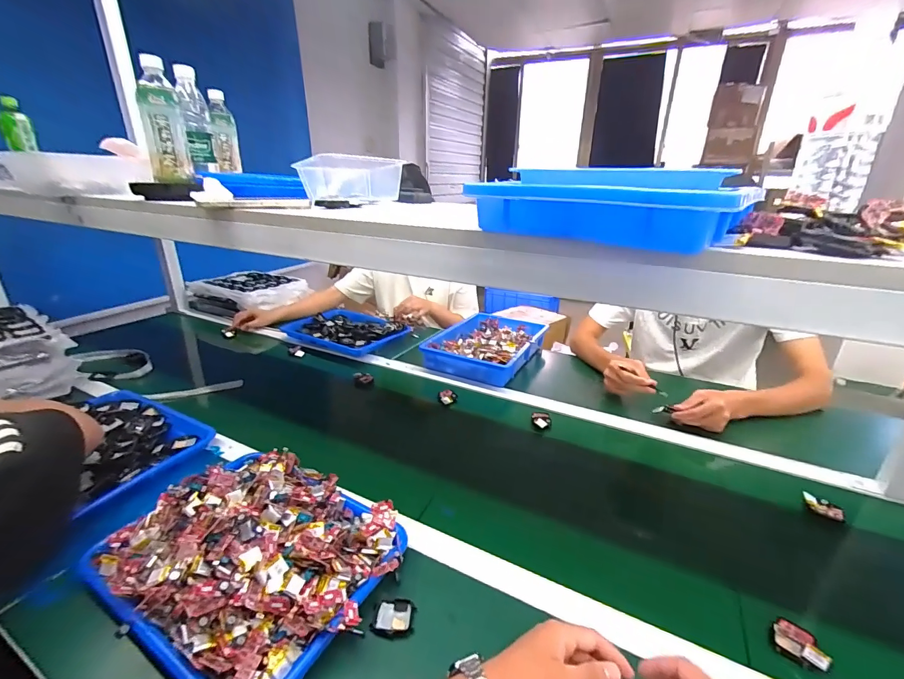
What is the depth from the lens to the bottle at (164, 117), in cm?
69.7
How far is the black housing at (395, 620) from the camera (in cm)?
46.1
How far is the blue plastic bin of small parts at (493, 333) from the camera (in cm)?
114.2
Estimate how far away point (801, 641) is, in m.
0.432
